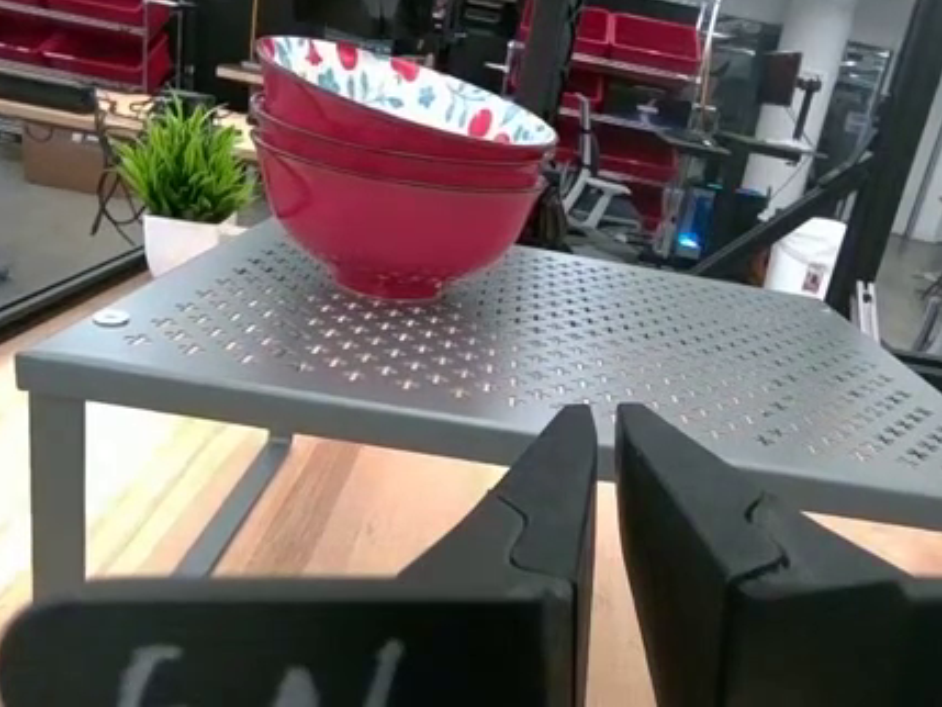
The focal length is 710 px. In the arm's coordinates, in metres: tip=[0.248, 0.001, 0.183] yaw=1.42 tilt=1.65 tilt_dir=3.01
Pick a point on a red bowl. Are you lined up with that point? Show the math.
Red bowl: at (402, 236)
Going straight down, the gripper lands at: (550, 689)
Gap right in the image ~ -0.062 m
Gap up in the image ~ 0.147 m
Image right, in the arm's axes = (cos(yaw), sin(yaw)) = (cos(1.42), sin(1.42)) = (0.150, 0.989)
Image up, in the arm's axes = (-sin(yaw), cos(yaw)) = (-0.989, 0.150)
Move = gap right * image right + gap up * image up = -0.062 * (0.150, 0.989) + 0.147 * (-0.989, 0.150) = (-0.155, -0.039) m
Goal = tip + move = (0.248, 0.001) + (-0.155, -0.039) = (0.093, -0.038) m
Distance to move = sqrt((-0.155)**2 + (-0.039)**2) = 0.160 m
Lined up (within 0.02 m)? 0.160 >= 0.02, so no
